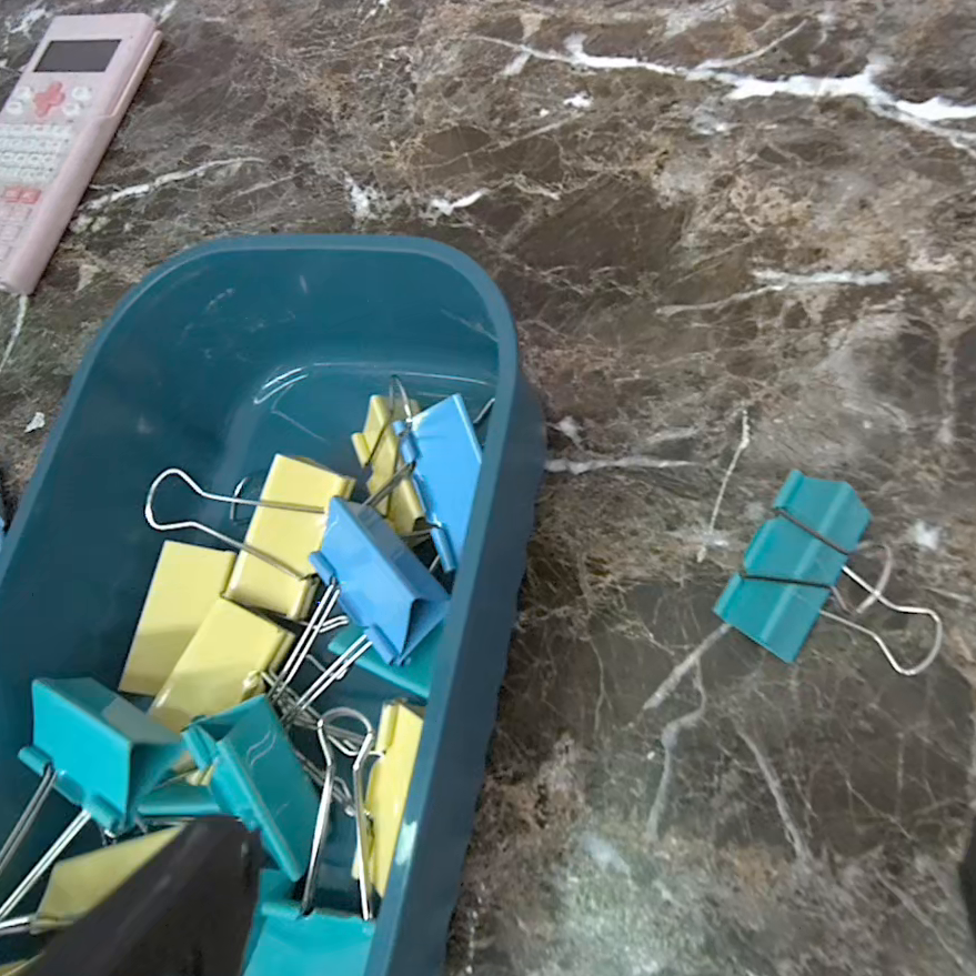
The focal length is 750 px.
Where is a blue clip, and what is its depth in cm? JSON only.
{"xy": [395, 604], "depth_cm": 23.2}
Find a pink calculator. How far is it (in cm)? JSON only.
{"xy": [18, 192], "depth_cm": 38.7}
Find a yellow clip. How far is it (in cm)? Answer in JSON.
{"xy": [284, 534], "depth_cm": 26.8}
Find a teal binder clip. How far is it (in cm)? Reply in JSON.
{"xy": [113, 752], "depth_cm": 22.5}
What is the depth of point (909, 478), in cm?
23.8
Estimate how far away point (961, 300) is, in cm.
25.3
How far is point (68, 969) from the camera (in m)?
0.07
